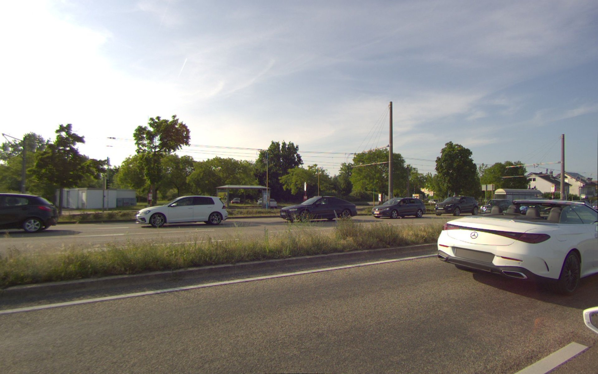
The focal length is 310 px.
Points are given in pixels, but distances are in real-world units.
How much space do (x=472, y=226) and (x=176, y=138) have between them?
19.2 m

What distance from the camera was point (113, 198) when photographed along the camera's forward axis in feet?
144

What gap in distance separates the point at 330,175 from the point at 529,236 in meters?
48.6

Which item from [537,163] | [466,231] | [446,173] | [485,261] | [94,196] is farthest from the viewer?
[537,163]

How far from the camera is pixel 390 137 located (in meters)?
34.0

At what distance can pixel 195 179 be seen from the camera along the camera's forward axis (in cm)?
4334

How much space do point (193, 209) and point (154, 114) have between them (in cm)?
896

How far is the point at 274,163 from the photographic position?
7793 centimetres

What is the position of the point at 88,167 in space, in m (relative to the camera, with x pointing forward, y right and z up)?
(22.40, -15.53, 1.53)

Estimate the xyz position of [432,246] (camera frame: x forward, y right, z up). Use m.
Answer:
(4.25, 1.81, -0.77)

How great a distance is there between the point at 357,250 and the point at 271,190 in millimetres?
65960

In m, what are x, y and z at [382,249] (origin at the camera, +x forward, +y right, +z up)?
(7.27, 1.92, -1.37)

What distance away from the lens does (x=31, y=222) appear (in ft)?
37.7

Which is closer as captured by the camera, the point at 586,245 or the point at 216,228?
the point at 586,245

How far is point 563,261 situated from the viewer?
4647 mm

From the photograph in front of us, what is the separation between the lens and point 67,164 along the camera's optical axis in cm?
2042

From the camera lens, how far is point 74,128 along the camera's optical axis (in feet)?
68.9

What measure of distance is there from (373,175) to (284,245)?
45086 mm

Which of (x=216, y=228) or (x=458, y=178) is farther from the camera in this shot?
(x=458, y=178)

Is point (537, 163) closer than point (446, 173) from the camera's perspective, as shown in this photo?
No

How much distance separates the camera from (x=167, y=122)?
64.6 feet

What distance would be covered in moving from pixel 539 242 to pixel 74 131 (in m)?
25.9

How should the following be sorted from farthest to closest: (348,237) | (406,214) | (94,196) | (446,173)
(94,196) > (446,173) > (406,214) > (348,237)
